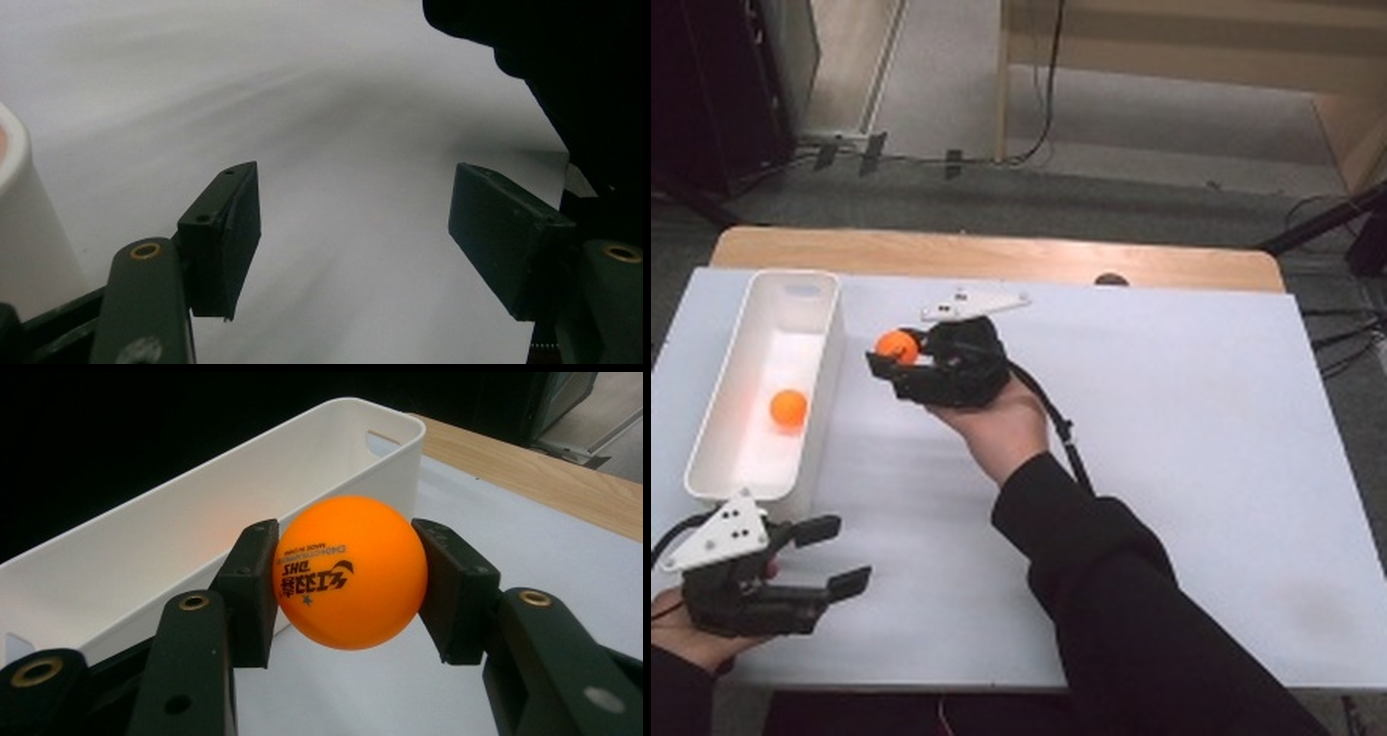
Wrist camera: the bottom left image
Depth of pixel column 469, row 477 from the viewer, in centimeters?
Its depth is about 32.5 cm.
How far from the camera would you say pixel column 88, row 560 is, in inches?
I'd estimate 8.5 in.
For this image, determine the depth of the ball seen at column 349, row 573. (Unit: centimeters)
About 7.7 cm from the camera.
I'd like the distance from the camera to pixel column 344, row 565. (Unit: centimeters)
I'd estimate 7.7 cm.
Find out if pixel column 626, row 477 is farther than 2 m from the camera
no
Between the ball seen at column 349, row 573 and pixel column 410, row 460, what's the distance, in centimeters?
Close to 16.2 cm.
